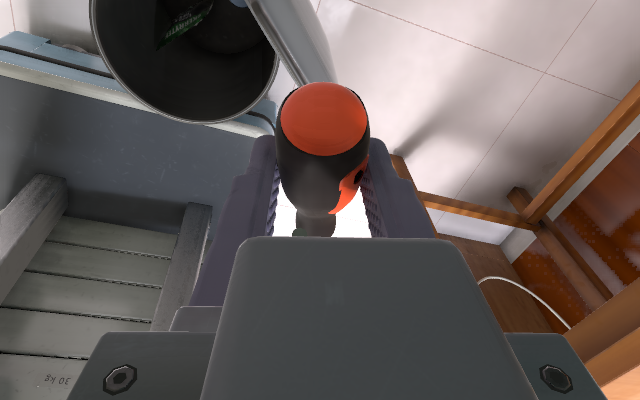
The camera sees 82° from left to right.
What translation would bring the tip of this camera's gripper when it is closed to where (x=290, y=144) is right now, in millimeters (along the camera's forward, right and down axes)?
(-45, -10, 3)

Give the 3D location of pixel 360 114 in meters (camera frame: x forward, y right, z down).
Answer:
(0.123, 0.014, -0.029)

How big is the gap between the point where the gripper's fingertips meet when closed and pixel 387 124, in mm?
869

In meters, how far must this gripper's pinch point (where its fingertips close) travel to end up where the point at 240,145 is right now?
0.612

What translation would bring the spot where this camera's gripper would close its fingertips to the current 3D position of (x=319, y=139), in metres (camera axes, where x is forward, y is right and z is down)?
(-0.049, 0.000, 0.002)

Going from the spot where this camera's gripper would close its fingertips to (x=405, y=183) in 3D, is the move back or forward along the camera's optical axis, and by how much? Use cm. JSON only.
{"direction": "back", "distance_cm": 3.9}

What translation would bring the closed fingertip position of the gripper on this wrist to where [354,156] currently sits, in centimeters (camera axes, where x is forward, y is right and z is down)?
(-4.3, 1.2, 0.6)

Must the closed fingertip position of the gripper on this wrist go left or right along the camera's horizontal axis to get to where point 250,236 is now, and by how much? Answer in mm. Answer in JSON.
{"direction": "left", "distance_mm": 19}

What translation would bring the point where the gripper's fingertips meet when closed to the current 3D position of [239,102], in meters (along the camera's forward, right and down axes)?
(0.434, -0.131, -0.138)

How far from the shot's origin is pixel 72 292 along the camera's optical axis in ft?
2.300

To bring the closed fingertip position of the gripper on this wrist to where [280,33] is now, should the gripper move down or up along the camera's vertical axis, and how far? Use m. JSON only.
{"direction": "up", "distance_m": 0.100}

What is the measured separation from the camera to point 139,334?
0.062 meters

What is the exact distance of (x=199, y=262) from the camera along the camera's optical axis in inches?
28.14

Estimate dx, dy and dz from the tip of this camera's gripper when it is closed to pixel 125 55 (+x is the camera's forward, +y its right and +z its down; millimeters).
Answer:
(389, -294, -197)

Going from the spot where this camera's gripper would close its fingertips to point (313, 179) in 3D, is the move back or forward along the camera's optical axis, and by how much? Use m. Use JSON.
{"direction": "back", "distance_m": 0.036}

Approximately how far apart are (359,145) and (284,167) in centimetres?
2.9

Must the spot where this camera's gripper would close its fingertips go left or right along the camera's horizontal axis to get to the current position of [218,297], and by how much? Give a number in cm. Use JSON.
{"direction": "left", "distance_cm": 2.2}

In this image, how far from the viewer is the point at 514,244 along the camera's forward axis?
128.6 centimetres

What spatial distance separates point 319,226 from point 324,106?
0.093m

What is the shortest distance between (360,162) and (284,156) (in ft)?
0.088
